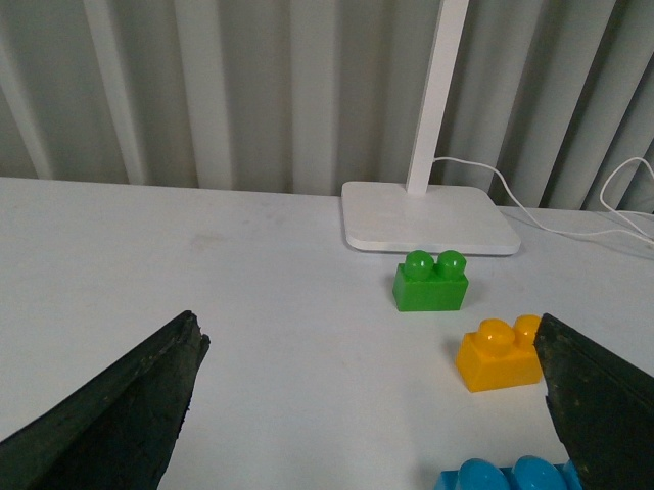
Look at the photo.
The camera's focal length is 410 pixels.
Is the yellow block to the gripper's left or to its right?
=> right
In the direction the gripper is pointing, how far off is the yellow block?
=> ~14.9 centimeters
